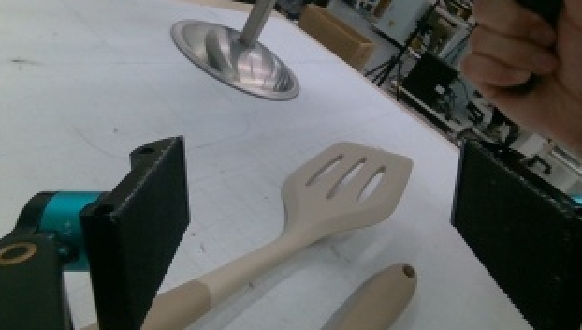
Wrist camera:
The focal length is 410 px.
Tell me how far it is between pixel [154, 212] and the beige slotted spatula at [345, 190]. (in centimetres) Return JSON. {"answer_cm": 20.4}
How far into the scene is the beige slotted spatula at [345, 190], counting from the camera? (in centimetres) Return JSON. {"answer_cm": 27.6}
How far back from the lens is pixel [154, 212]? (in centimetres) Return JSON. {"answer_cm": 8.3}
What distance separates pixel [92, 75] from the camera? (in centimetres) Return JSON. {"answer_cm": 27.5}
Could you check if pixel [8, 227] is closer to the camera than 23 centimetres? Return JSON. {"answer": true}
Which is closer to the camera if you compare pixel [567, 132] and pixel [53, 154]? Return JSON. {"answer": "pixel [53, 154]"}
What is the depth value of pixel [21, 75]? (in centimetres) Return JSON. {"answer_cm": 23.9}
